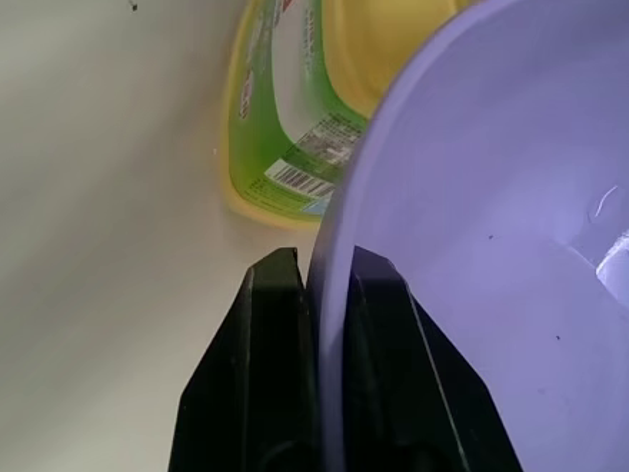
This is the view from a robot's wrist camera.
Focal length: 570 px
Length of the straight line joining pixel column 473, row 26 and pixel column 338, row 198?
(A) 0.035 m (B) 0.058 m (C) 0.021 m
(A)
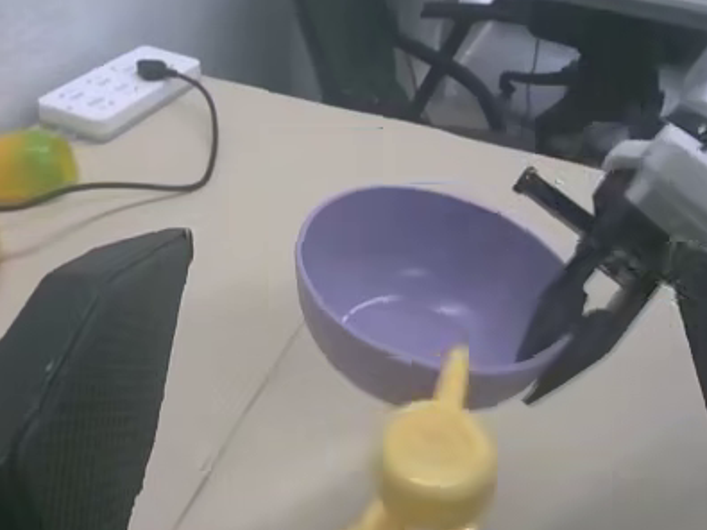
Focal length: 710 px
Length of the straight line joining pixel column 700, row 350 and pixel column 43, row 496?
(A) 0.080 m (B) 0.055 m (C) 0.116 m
(A)
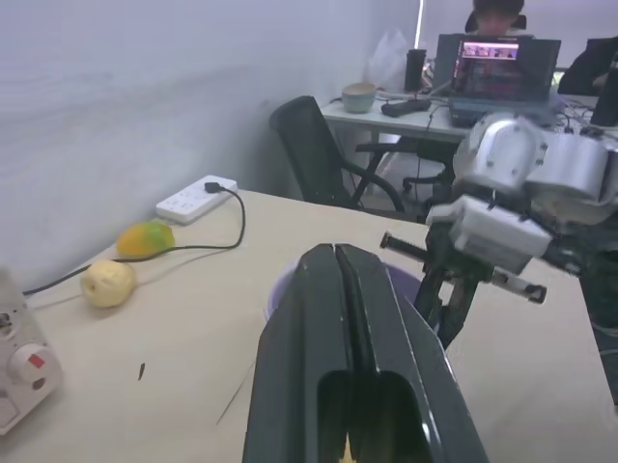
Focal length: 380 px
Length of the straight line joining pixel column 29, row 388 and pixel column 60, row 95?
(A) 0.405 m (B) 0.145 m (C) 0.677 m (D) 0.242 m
(A)
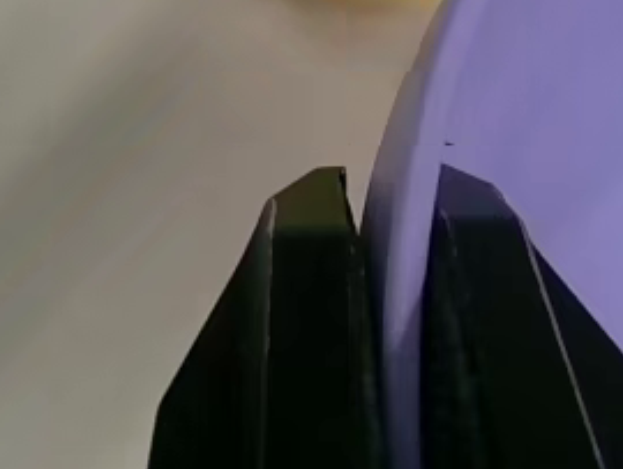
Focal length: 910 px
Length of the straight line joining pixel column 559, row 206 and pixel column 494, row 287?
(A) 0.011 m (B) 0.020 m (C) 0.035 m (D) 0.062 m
(D)
